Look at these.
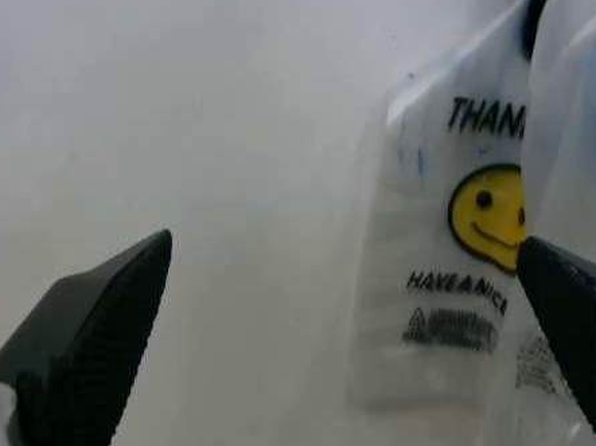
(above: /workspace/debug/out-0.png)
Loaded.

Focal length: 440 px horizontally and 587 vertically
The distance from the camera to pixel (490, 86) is 0.463m.
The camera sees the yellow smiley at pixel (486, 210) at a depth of 0.494m.
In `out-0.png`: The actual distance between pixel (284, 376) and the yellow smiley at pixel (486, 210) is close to 0.279m.
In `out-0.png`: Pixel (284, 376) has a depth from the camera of 0.528m.
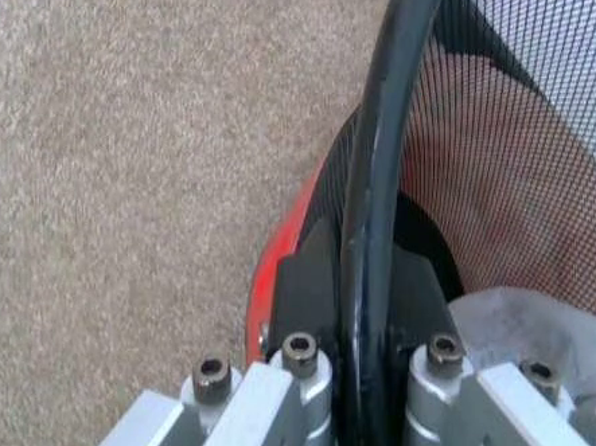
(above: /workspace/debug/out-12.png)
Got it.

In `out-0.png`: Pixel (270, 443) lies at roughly 0.545m from the camera.
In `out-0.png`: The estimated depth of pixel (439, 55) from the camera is 0.462m.
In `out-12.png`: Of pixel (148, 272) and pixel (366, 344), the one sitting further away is pixel (148, 272).
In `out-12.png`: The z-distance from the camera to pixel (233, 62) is 0.384m.
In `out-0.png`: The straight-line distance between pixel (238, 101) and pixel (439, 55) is 0.215m.
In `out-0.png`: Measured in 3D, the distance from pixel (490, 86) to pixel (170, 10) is 0.337m.
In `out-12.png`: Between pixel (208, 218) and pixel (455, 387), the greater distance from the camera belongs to pixel (208, 218).
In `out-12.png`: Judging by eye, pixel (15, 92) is 0.331m from the camera.
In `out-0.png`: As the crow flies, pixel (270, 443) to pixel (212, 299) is 0.161m.
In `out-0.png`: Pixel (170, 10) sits 0.446m from the camera.
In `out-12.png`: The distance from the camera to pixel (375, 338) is 0.099m.
